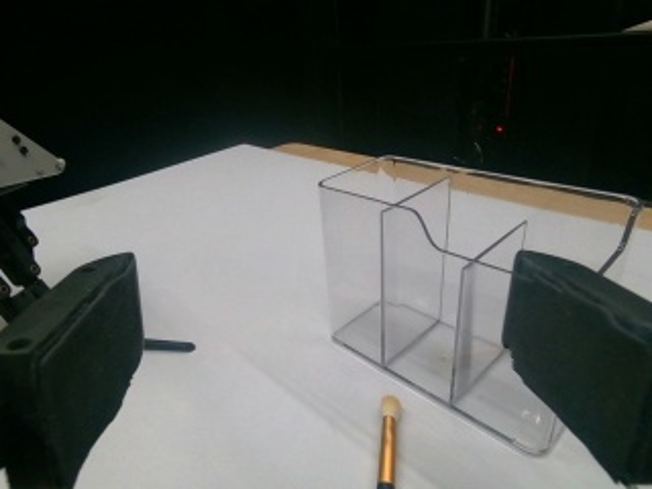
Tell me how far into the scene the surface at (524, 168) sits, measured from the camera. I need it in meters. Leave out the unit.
1.969
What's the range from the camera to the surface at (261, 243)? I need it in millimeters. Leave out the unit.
402
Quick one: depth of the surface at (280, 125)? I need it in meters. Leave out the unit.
1.422
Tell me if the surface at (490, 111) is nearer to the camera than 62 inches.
No.
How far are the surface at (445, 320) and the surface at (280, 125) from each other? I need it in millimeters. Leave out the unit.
1304
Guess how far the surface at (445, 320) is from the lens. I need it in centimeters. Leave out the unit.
20.4
